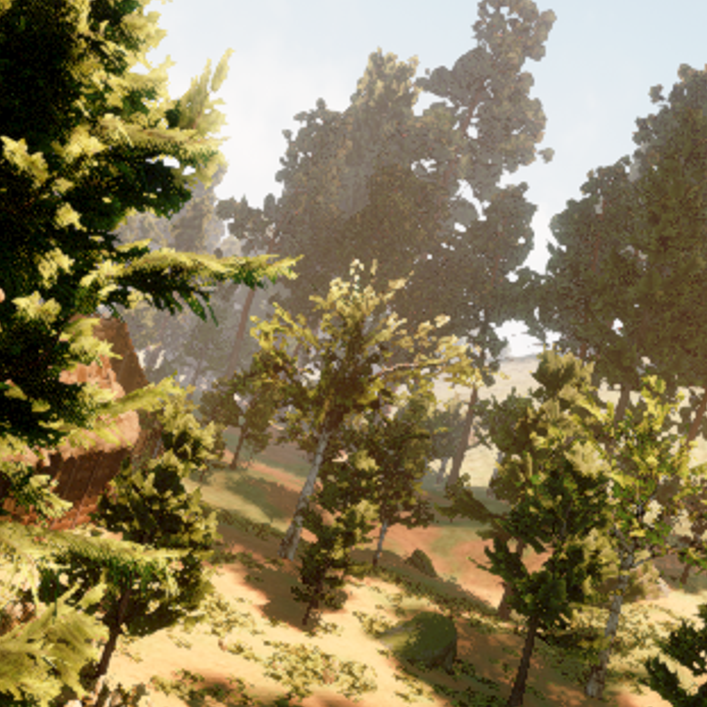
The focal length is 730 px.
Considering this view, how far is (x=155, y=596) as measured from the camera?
14.0 meters

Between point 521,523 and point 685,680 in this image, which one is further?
point 685,680

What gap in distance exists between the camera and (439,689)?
2310 centimetres

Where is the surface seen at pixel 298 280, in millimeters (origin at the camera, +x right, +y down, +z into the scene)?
(-5570, -7416, 73232)

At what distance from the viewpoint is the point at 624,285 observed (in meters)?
57.0

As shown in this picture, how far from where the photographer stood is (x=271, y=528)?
38512 mm

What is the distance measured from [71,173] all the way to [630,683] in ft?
107

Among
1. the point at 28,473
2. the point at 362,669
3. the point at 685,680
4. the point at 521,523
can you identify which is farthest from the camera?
the point at 685,680

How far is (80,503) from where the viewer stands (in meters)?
26.6

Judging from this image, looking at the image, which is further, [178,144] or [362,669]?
[362,669]

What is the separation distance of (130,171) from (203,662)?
59.2ft

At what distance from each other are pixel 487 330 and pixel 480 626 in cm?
4227

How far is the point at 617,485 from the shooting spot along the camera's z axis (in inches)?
1054

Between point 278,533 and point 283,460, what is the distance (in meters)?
31.1

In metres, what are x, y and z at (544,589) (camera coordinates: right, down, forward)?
(5.84, 7.23, 22.55)

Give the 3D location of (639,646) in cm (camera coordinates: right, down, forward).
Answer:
(1228, 1256, 3167)

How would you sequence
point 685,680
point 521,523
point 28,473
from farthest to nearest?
point 685,680, point 521,523, point 28,473

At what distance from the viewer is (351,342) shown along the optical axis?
109 feet

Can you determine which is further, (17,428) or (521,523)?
(521,523)

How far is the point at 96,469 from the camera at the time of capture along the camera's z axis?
26.9 metres

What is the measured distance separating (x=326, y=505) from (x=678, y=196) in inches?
1573

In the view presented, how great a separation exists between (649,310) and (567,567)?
36913 millimetres

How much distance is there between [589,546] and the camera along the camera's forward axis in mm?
23190
